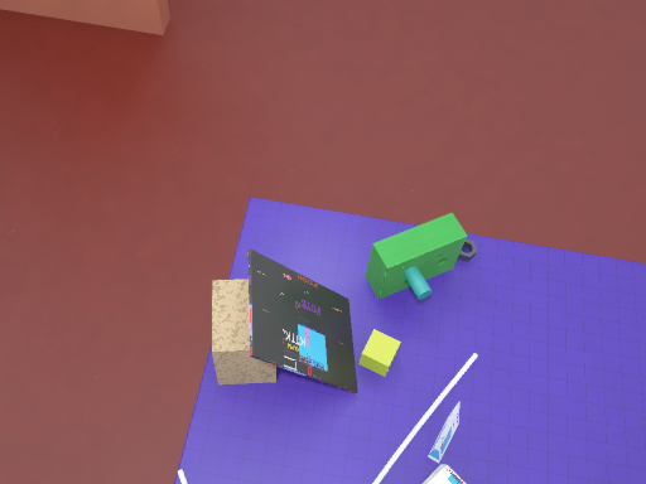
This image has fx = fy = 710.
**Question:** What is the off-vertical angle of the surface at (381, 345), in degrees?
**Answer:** 90 degrees

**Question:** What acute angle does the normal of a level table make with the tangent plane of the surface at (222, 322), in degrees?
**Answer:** 90 degrees

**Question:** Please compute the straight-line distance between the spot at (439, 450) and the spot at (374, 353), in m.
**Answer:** 0.132 meters

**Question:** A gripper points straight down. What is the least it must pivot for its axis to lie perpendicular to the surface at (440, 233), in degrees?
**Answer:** 0 degrees

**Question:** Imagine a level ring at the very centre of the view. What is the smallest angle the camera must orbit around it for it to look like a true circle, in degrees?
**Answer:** 31 degrees

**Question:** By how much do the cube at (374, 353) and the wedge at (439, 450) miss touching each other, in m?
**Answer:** 0.087 meters

